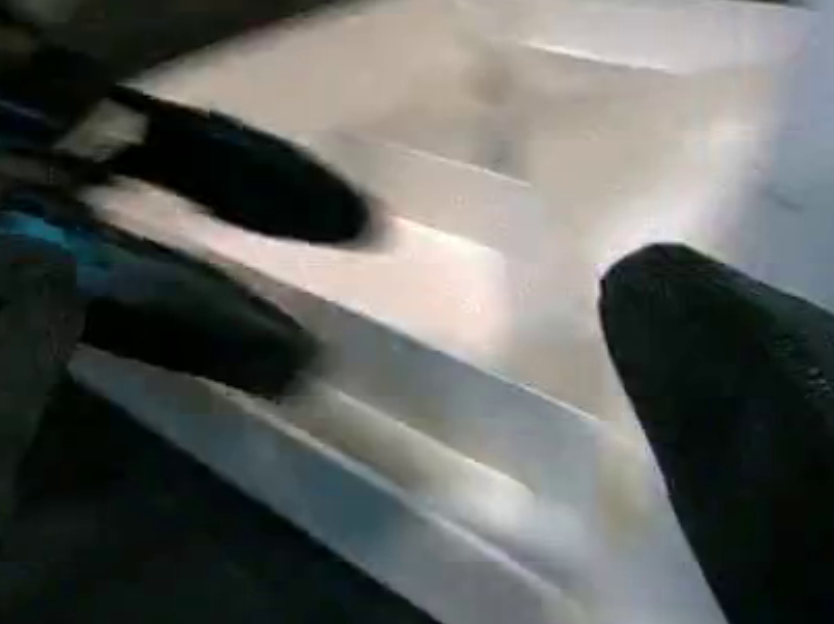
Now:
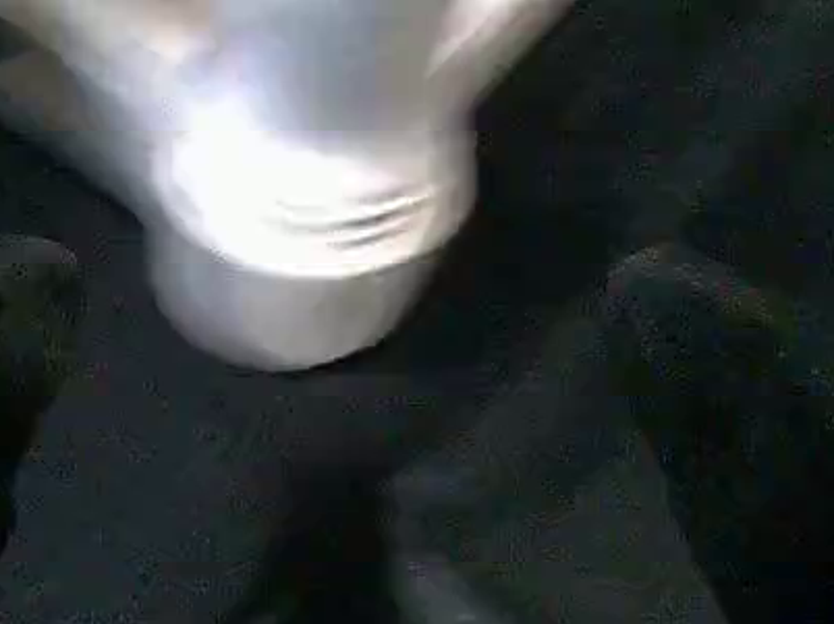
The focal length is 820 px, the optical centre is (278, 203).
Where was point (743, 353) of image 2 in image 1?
on the gripper
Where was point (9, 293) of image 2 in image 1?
on the gripper
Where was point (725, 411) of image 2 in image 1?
on the gripper
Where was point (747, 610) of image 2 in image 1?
on the gripper
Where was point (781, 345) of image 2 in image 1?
on the gripper
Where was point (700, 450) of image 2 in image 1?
on the gripper
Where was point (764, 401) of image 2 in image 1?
on the gripper
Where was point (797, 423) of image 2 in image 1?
on the gripper
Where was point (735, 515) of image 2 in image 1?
on the gripper
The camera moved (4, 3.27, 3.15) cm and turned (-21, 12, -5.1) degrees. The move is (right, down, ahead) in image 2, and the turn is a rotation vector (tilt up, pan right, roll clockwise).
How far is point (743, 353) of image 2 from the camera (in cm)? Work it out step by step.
Same point in image 1: it moves with the camera, so can't triangulate
Estimated depth ≈ 7.5 cm
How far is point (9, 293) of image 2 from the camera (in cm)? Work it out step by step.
Same point in image 1: it moves with the camera, so can't triangulate
Estimated depth ≈ 8.0 cm
